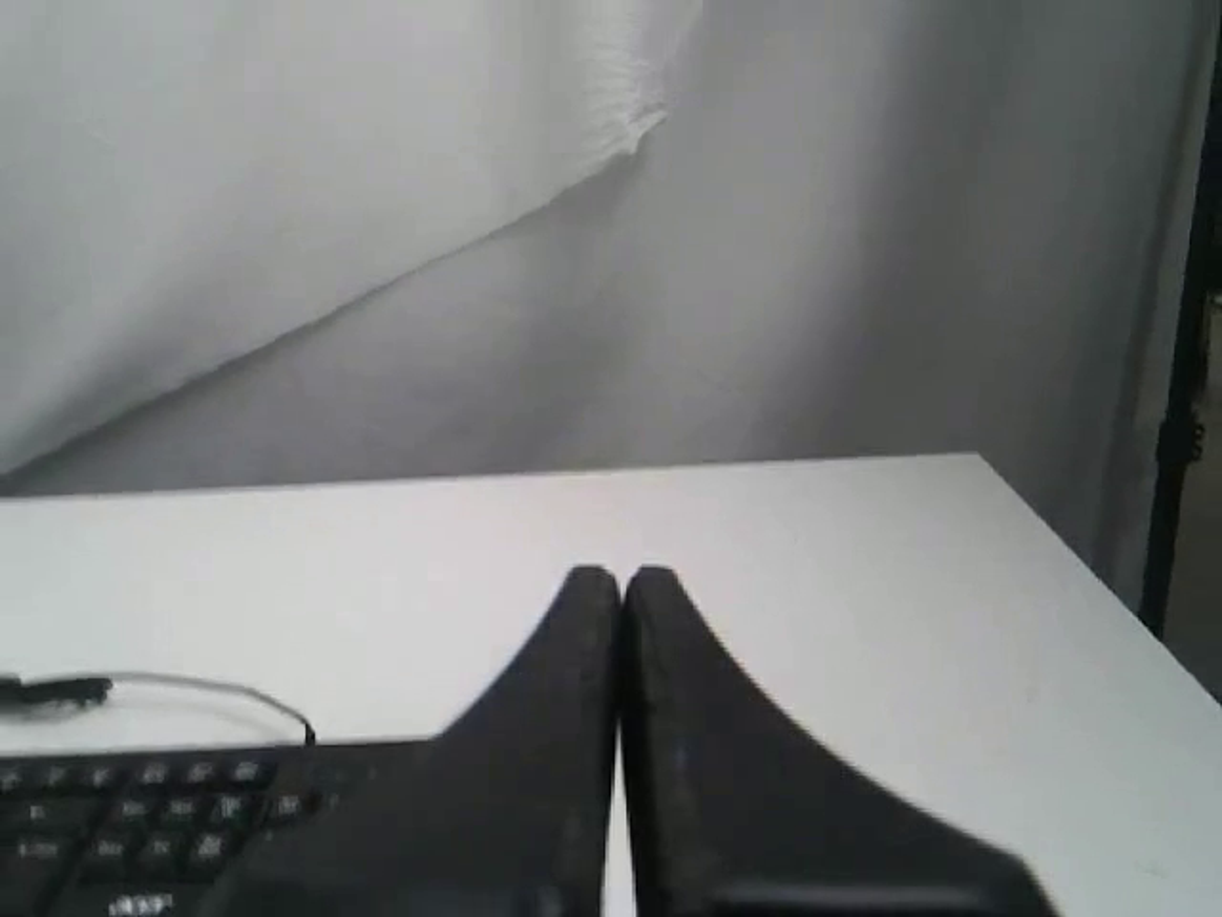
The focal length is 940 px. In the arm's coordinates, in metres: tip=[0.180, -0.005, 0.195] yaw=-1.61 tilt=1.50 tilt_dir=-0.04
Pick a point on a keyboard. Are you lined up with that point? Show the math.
Keyboard: at (107, 835)
Spot straight below the gripper: below the image
Offset right in the image ≈ -0.204 m
Offset up in the image ≈ 0.177 m
Image right, in the arm's axes = (cos(yaw), sin(yaw)) = (cos(-1.61), sin(-1.61)) = (-0.039, -0.999)
Image up, in the arm's axes = (-sin(yaw), cos(yaw)) = (0.999, -0.039)
Move = offset right · image right + offset up · image up = -0.204 · (-0.039, -0.999) + 0.177 · (0.999, -0.039) = (0.185, 0.197) m
Target = tip + move = (0.180, -0.005) + (0.185, 0.197) = (0.365, 0.192) m
Length of the move = √(0.185² + 0.197²) = 0.270 m
Lined up (within 0.02 m)? 0.270 ≥ 0.02, so no
